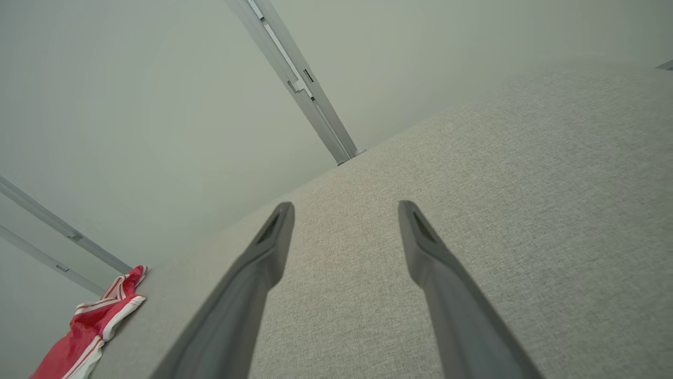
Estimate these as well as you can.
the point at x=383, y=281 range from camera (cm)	23.1
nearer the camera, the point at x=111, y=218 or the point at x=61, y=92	point at x=61, y=92
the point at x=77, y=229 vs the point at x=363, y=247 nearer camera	point at x=363, y=247
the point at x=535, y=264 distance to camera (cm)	18.0
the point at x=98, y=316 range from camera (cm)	43.9
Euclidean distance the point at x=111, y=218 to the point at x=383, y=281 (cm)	106.7
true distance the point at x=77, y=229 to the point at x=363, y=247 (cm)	117.4
